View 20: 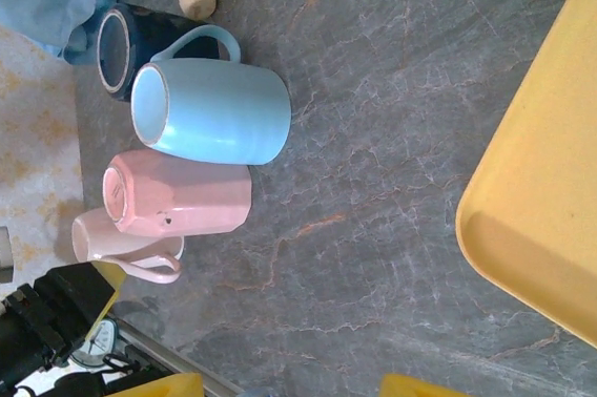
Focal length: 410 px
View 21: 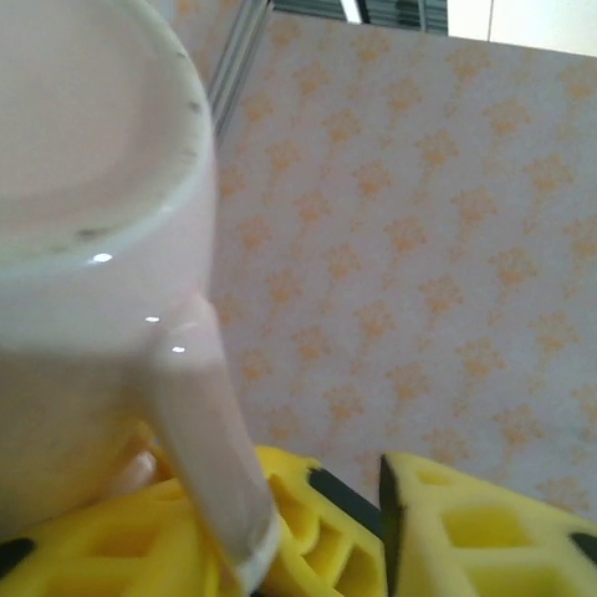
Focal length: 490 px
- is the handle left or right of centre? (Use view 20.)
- left
